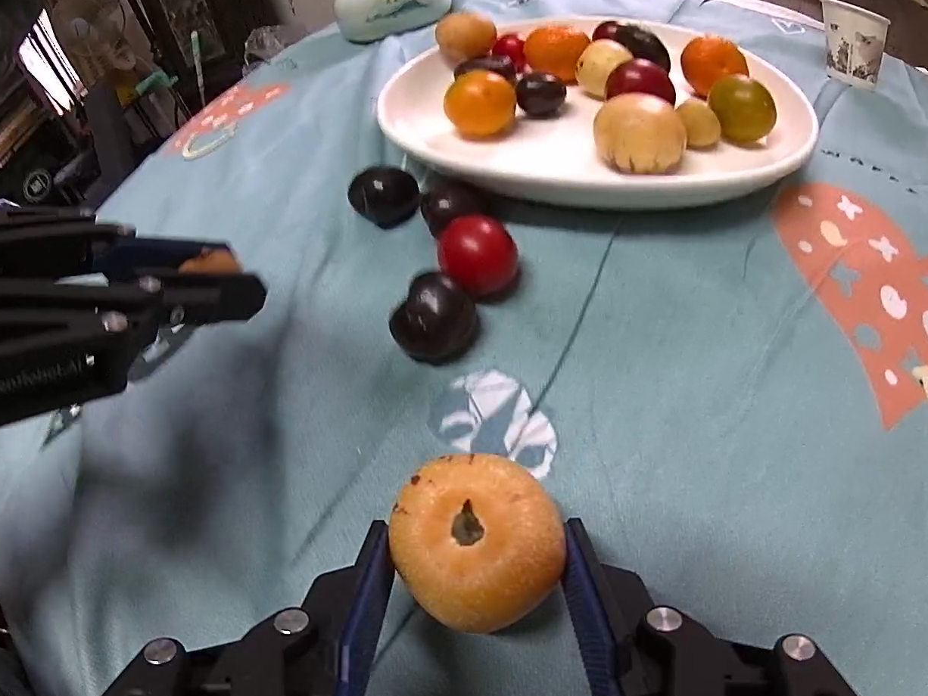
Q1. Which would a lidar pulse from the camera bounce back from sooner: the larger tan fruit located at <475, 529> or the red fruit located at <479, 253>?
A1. the larger tan fruit

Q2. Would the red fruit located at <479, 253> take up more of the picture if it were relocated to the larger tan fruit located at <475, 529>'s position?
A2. yes

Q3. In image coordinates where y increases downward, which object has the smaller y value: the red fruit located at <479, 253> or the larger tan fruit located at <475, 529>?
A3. the red fruit

